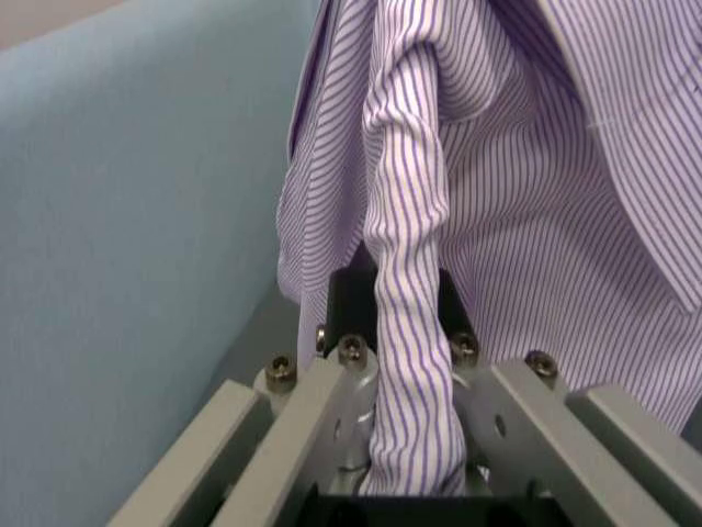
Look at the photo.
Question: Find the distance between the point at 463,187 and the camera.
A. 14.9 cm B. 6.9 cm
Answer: A

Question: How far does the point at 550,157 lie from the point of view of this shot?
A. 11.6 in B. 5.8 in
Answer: B

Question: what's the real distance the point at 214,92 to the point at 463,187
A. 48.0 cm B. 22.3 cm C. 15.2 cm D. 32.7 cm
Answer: A

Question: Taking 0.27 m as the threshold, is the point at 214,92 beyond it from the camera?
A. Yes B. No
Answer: A

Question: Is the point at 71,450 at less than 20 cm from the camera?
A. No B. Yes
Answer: A

